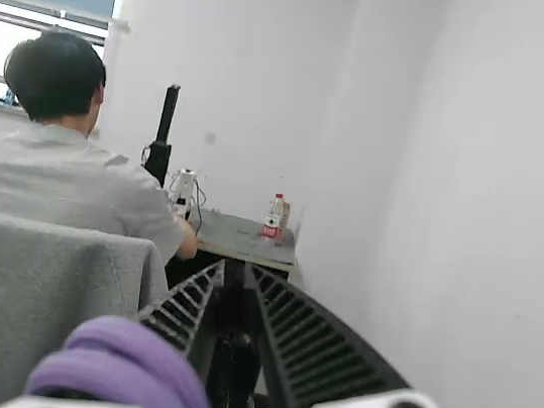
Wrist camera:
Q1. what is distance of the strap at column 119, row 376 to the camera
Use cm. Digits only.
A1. 8.4

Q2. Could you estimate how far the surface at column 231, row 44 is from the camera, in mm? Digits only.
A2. 2204

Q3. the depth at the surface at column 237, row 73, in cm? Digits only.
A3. 221.7

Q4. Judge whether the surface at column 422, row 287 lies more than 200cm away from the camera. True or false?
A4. False.

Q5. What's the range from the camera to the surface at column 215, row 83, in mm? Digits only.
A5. 2224

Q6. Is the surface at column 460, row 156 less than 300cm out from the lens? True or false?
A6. True.

